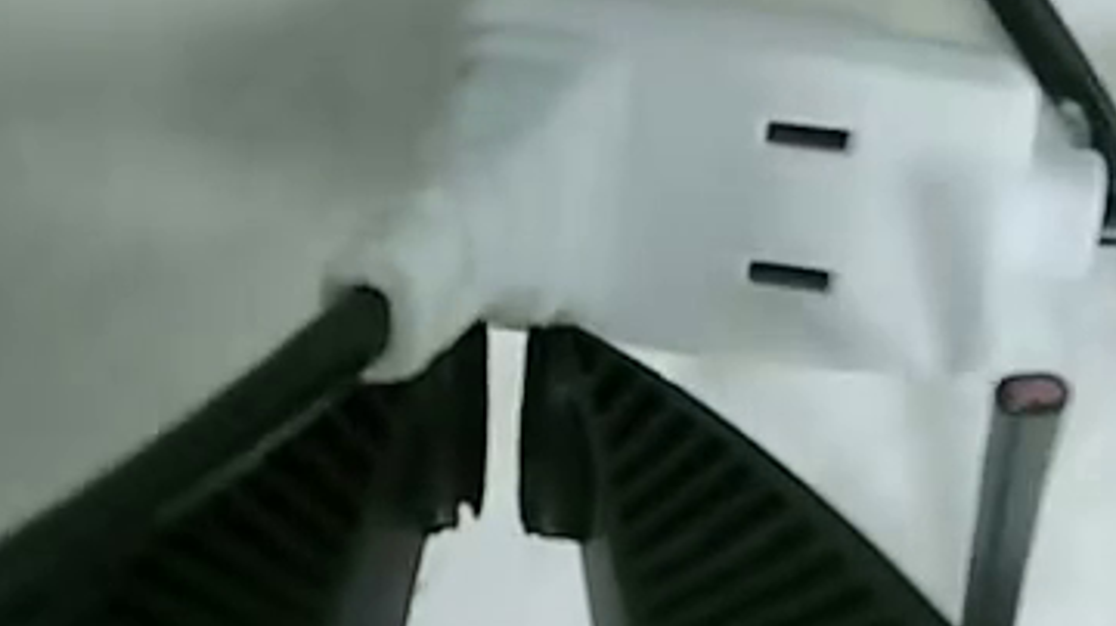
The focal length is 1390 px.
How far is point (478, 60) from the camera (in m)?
0.13
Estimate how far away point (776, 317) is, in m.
0.13
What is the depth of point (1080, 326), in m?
0.14
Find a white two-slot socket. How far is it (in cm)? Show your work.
Location: (757, 196)
Endpoints: (713, 5), (717, 355)
Size in pixels = sqrt((717 - 713)**2 + (355 - 5)**2) = 350 px
Real size ~ 3.3 cm
Depth = focal length * real size / size in pixels = 1390 * 3.3 / 350 = 13.1 cm
